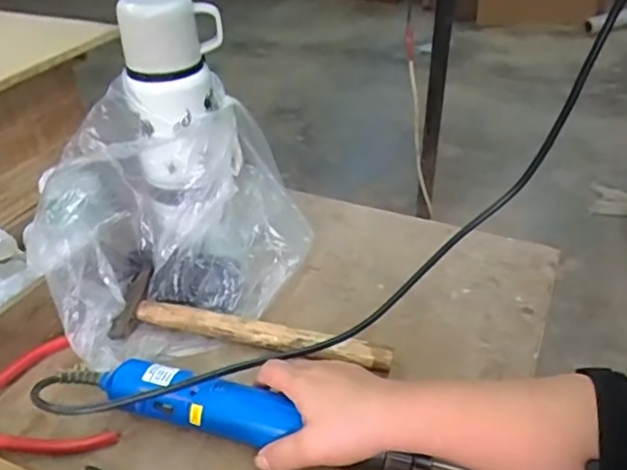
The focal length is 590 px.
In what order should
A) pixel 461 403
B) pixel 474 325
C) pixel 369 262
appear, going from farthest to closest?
1. pixel 369 262
2. pixel 474 325
3. pixel 461 403

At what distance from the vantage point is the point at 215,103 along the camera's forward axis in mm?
537

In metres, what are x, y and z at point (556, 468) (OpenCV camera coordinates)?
(0.138, 0.133, 0.335)

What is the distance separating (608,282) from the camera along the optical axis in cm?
149.4

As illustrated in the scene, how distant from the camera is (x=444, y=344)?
1.681ft

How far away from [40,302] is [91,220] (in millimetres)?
86

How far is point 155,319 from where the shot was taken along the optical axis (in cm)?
52.1

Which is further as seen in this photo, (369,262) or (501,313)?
(369,262)

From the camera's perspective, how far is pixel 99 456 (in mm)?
429

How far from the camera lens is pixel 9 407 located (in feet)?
1.529

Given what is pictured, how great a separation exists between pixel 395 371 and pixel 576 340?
1.072 m

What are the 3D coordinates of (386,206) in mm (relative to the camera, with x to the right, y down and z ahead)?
(248, -96, 1994)

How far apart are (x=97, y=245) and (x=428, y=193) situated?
980mm

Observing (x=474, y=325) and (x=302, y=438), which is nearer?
(x=302, y=438)

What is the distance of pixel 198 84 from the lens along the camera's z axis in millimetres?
501

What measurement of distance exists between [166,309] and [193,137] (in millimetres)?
153

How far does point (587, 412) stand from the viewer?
1.096 ft

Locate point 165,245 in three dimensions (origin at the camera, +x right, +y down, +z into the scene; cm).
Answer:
(-13.9, 1.0, 55.3)

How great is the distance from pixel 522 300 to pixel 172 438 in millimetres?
330

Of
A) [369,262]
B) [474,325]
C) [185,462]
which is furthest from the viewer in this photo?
[369,262]

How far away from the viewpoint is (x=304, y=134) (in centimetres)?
240.2

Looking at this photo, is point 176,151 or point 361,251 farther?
point 361,251

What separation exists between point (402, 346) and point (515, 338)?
10.0 cm
